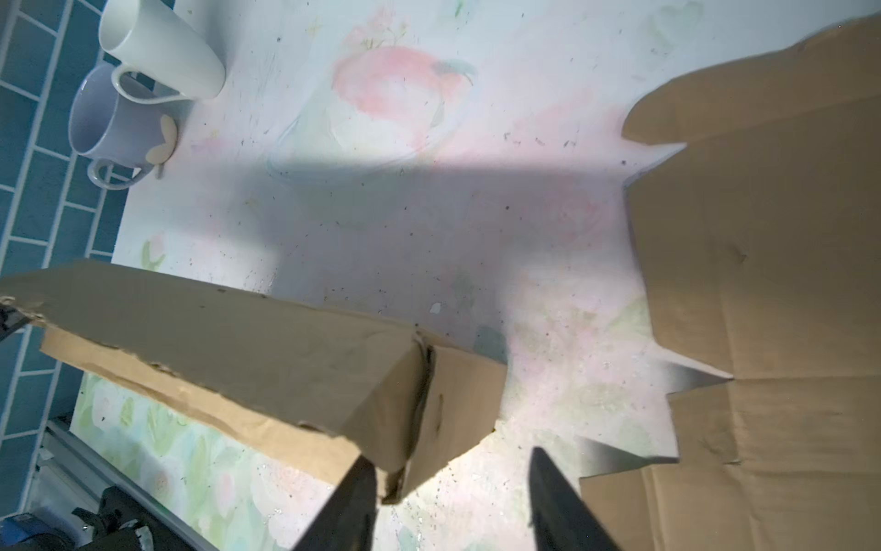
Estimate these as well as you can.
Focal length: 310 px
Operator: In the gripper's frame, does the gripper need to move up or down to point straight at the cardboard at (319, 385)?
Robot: up
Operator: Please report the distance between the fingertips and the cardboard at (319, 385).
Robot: 44 mm
